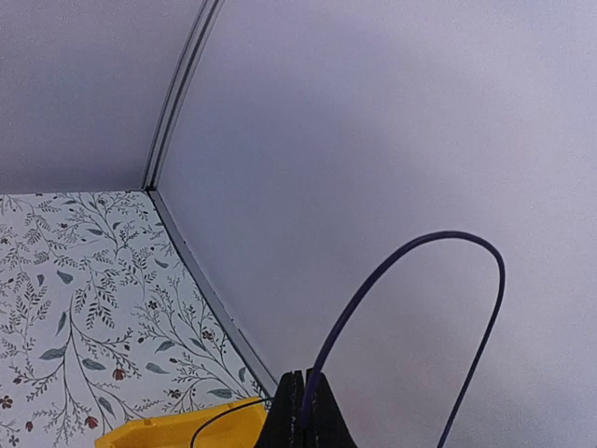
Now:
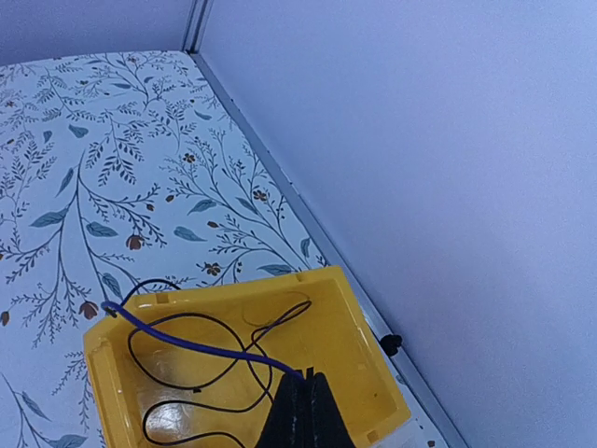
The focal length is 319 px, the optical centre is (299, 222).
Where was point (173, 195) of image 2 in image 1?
[143, 337]
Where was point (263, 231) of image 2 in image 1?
[210, 364]
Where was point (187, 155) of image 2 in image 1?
[151, 302]
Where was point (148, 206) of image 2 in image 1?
[126, 347]
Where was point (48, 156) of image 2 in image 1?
[44, 299]
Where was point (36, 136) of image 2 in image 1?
[32, 278]
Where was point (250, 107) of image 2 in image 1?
[199, 252]
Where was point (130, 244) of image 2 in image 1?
[115, 375]
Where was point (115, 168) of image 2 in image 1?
[97, 314]
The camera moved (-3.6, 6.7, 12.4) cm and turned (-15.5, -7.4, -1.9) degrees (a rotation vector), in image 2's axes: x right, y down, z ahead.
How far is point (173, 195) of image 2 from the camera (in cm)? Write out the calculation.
Same point in image 1: (143, 337)
Lens distortion: too large to triangulate
Depth ≈ 30.2 cm
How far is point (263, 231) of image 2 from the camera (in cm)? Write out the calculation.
Same point in image 1: (210, 364)
Lens distortion: too large to triangulate
Depth ≈ 32.1 cm
